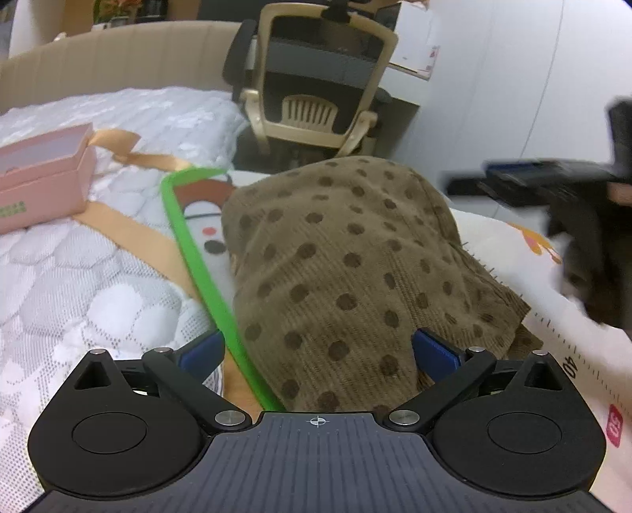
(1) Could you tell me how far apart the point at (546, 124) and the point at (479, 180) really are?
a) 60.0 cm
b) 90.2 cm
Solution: b
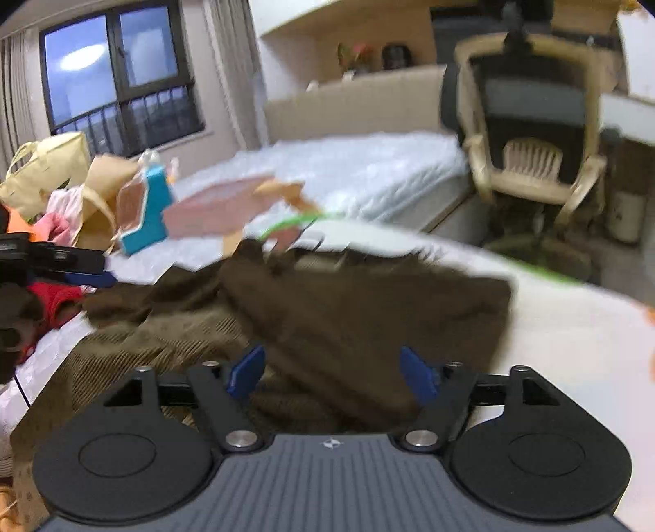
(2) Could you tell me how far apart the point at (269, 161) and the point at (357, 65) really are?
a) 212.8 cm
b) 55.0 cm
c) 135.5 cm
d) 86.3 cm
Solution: d
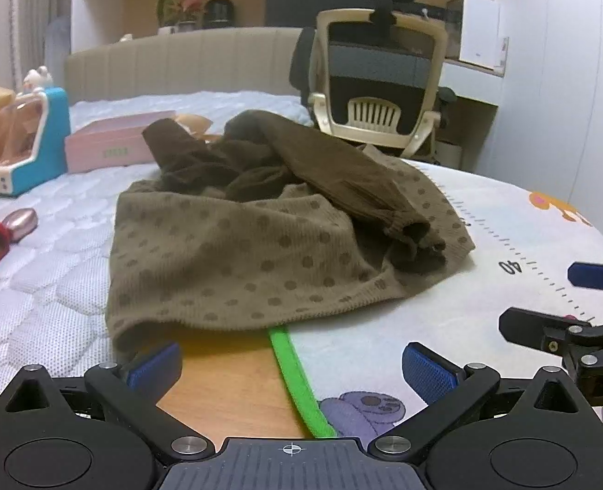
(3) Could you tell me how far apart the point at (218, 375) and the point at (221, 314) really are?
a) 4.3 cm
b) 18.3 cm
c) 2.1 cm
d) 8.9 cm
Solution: a
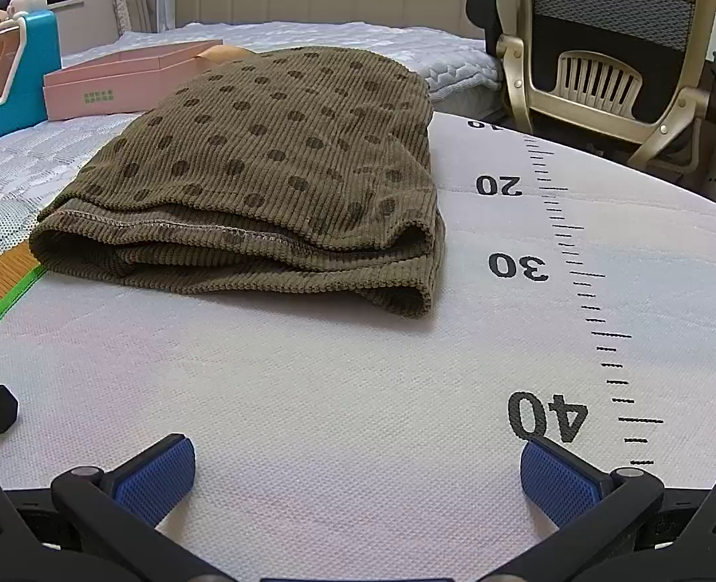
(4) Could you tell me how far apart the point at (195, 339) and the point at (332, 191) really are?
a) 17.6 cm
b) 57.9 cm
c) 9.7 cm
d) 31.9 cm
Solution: c
